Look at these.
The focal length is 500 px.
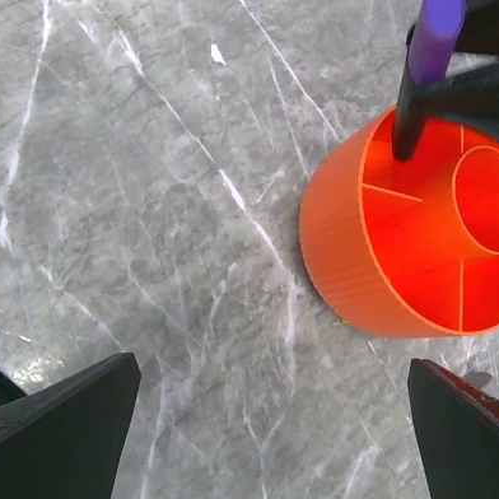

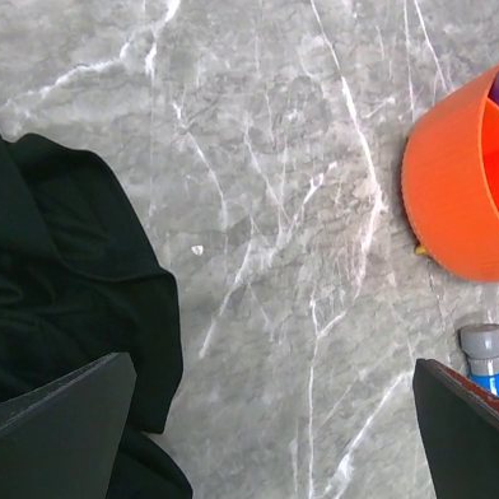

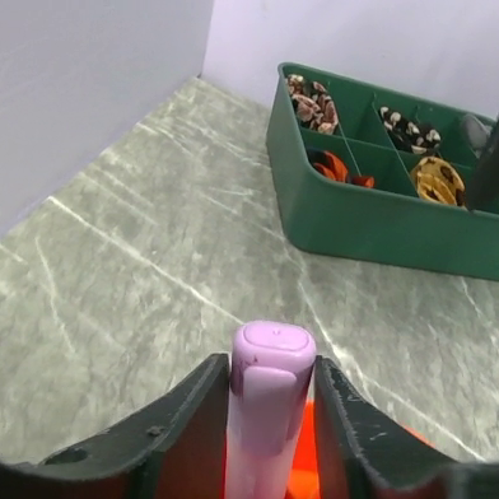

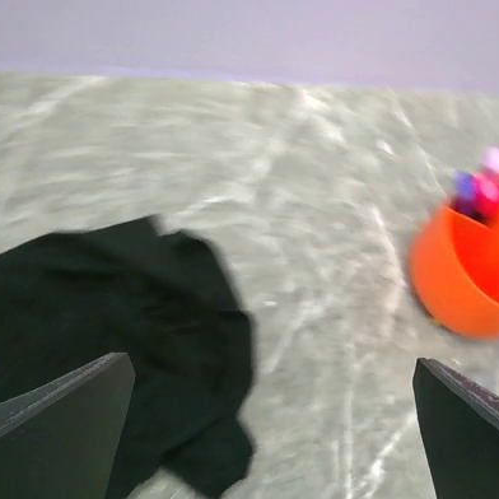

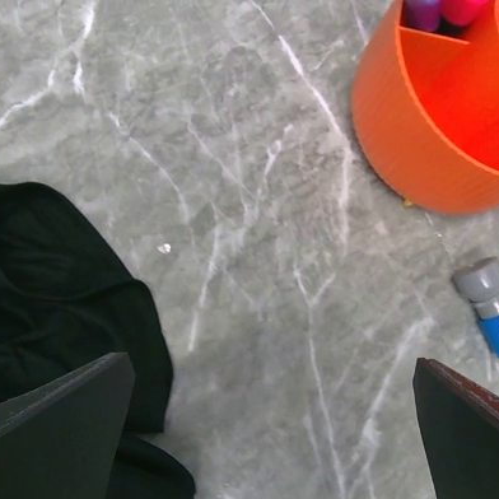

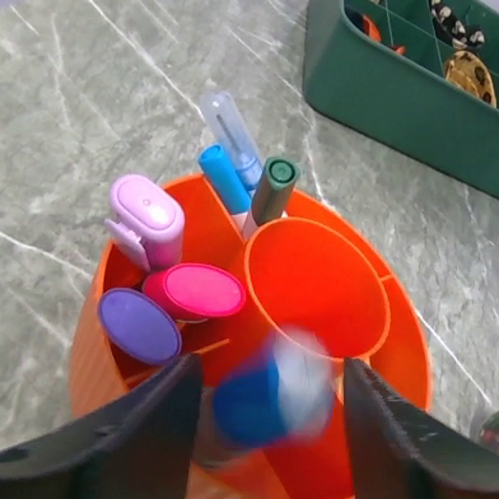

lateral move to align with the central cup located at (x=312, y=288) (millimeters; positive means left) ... -14
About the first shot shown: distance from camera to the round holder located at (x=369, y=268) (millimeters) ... 273
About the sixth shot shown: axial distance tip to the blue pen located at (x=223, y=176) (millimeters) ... 91
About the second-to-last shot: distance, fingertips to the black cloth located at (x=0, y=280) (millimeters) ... 171
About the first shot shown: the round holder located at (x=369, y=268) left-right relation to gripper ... right
